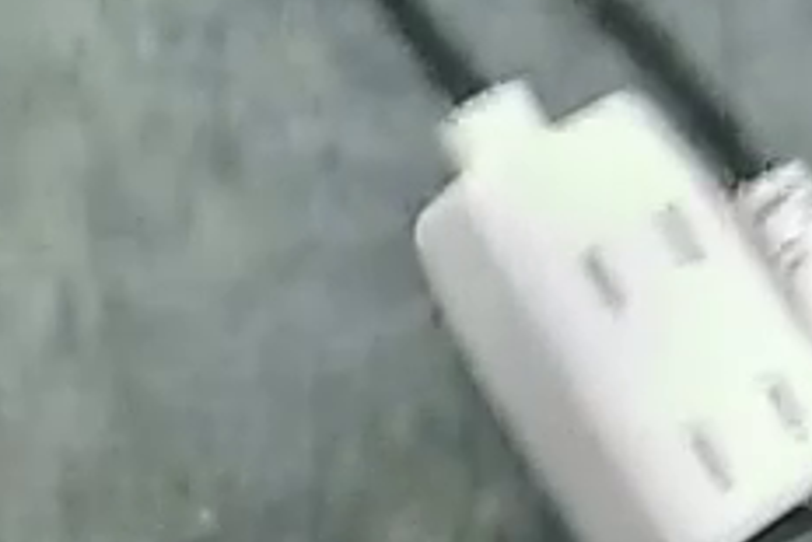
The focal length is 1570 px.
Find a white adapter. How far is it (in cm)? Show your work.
Position in the image: (645, 365)
Edges: (488, 95), (745, 535)
Span in pixels = sqrt((745 - 488)**2 + (535 - 95)**2) = 510 px
Real span ~ 5.9 cm
Distance from the camera = focal length * real span / span in pixels = 1570 * 5.9 / 510 = 18.2 cm
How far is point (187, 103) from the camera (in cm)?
19.2
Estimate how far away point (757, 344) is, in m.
0.181
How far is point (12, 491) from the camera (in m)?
0.170
